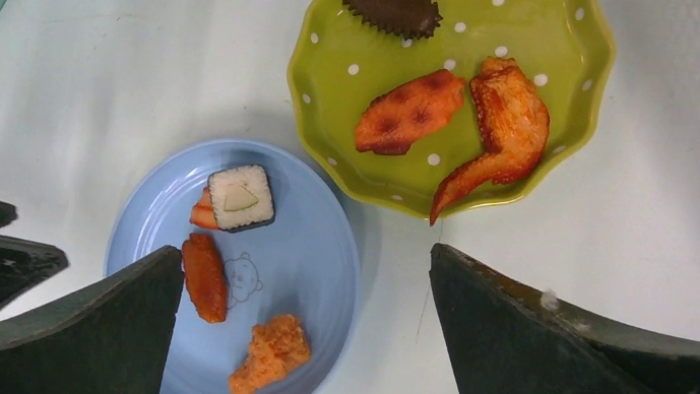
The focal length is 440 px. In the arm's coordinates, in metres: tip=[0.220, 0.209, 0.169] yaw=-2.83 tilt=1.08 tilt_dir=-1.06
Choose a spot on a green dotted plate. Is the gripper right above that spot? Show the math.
Green dotted plate: at (520, 11)
Going straight down, the gripper lands at: (389, 266)
Error right in the picture ≈ 0.091 m
Error up in the picture ≈ 0.158 m
Picture right, in the arm's axes = (cos(yaw), sin(yaw)) = (cos(-2.83), sin(-2.83)) = (-0.952, -0.307)
Picture up, in the arm's axes = (-sin(yaw), cos(yaw)) = (0.307, -0.952)
Move = error right × picture right + error up × picture up = 0.091 × (-0.952, -0.307) + 0.158 × (0.307, -0.952) = (-0.038, -0.178) m
Goal = tip + move = (0.220, 0.209) + (-0.038, -0.178) = (0.182, 0.031) m
Distance to move = √((-0.038)² + (-0.178)²) = 0.182 m
Lined up (within 0.02 m)? 0.182 ≥ 0.02, so no
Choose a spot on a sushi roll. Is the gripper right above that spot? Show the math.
Sushi roll: at (239, 188)
Going straight down, the gripper lands at: (389, 266)
Error right in the picture ≈ -0.093 m
Error up in the picture ≈ 0.053 m
Picture right, in the arm's axes = (cos(yaw), sin(yaw)) = (cos(-2.83), sin(-2.83)) = (-0.952, -0.307)
Picture up, in the arm's axes = (-sin(yaw), cos(yaw)) = (0.307, -0.952)
Move = error right × picture right + error up × picture up = -0.093 × (-0.952, -0.307) + 0.053 × (0.307, -0.952) = (0.105, -0.022) m
Goal = tip + move = (0.220, 0.209) + (0.105, -0.022) = (0.325, 0.187) m
Distance to move = √(0.105² + (-0.022)²) = 0.107 m
Lined up (within 0.02 m)? 0.107 ≥ 0.02, so no
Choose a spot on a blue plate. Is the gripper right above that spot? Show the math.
Blue plate: at (293, 265)
Going straight down, the gripper lands at: (389, 266)
Error right in the picture ≈ -0.068 m
Error up in the picture ≈ 0.002 m
Picture right, in the arm's axes = (cos(yaw), sin(yaw)) = (cos(-2.83), sin(-2.83)) = (-0.952, -0.307)
Picture up, in the arm's axes = (-sin(yaw), cos(yaw)) = (0.307, -0.952)
Move = error right × picture right + error up × picture up = -0.068 × (-0.952, -0.307) + 0.002 × (0.307, -0.952) = (0.065, 0.019) m
Goal = tip + move = (0.220, 0.209) + (0.065, 0.019) = (0.285, 0.228) m
Distance to move = √(0.065² + 0.019²) = 0.068 m
Lined up (within 0.02 m)? 0.068 ≥ 0.02, so no
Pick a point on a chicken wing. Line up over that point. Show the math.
Chicken wing: at (409, 112)
Going straight down, the gripper lands at: (389, 266)
Error right in the picture ≈ 0.022 m
Error up in the picture ≈ 0.094 m
Picture right, in the arm's axes = (cos(yaw), sin(yaw)) = (cos(-2.83), sin(-2.83)) = (-0.952, -0.307)
Picture up, in the arm's axes = (-sin(yaw), cos(yaw)) = (0.307, -0.952)
Move = error right × picture right + error up × picture up = 0.022 × (-0.952, -0.307) + 0.094 × (0.307, -0.952) = (0.008, -0.096) m
Goal = tip + move = (0.220, 0.209) + (0.008, -0.096) = (0.228, 0.113) m
Distance to move = √(0.008² + (-0.096)²) = 0.096 m
Already lined up (within 0.02 m)? 0.096 ≥ 0.02, so no
